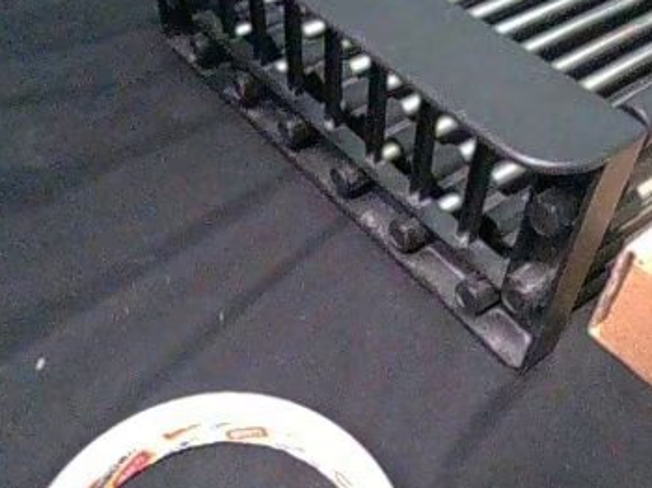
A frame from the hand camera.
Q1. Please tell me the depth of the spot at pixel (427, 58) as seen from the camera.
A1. Roughly 17.0 cm.

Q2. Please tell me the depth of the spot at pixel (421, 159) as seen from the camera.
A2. Roughly 22.5 cm.

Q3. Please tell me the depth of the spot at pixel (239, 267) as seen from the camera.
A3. Roughly 24.5 cm.

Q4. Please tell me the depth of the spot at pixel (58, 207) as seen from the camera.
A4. Roughly 26.5 cm.

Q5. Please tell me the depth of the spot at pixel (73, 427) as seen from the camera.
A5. Roughly 20.5 cm.

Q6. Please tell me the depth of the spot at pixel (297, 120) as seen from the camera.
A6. Roughly 27.4 cm.

